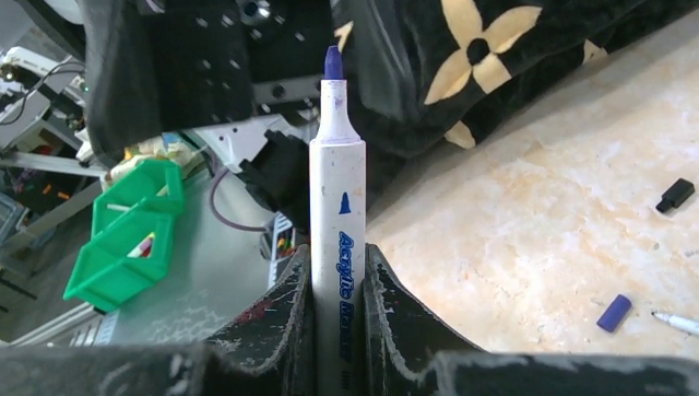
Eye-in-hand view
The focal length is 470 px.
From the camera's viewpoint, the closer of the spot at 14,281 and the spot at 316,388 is the spot at 316,388.
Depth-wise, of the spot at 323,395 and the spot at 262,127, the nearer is the spot at 323,395.
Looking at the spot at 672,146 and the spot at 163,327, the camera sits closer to the spot at 672,146.
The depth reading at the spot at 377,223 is 0.60 m.
